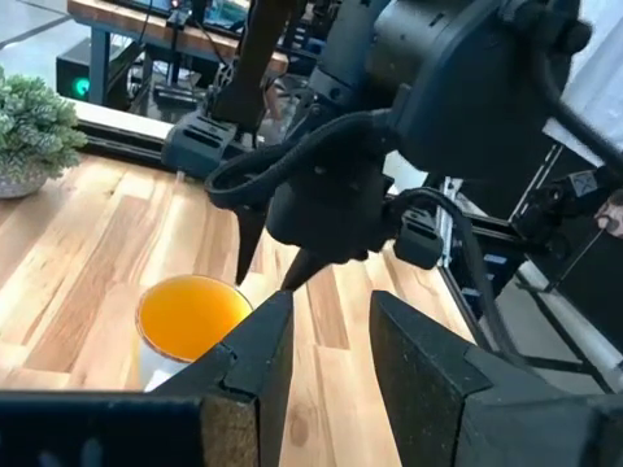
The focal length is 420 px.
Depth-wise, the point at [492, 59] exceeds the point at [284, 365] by 7 centimeters.
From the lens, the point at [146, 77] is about 271 centimeters away.
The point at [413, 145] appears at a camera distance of 16 centimeters.
